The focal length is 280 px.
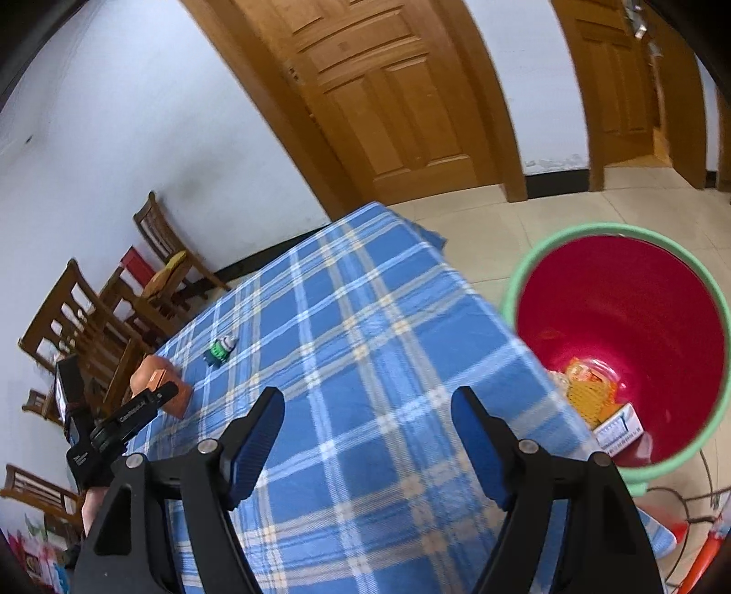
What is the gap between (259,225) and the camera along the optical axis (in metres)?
1.478

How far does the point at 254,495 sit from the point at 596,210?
4.588ft

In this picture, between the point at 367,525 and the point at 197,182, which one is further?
the point at 197,182

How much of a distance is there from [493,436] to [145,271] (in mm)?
2468

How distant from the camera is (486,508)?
4.52 inches

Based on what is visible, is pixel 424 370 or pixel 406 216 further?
pixel 406 216

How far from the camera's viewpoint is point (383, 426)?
0.575 ft

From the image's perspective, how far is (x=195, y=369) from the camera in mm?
329

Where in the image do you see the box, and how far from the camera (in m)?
[176, 395], 0.264 m

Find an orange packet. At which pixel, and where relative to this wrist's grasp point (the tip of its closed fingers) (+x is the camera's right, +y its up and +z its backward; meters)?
(589, 389), offset (0.312, -0.063, -0.163)

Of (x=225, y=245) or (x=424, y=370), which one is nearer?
(x=424, y=370)

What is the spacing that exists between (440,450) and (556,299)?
228mm

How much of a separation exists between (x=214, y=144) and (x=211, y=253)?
82.9 cm

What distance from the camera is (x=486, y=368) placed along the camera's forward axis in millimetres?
168

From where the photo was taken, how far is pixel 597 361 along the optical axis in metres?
0.312

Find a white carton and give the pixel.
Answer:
(621, 427)

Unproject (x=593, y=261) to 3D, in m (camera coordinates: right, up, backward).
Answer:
(0.245, 0.061, -0.224)

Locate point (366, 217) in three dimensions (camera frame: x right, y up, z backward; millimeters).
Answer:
(0, 140, -373)

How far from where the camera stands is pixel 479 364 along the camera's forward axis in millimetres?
172

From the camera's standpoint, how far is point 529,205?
103.4cm
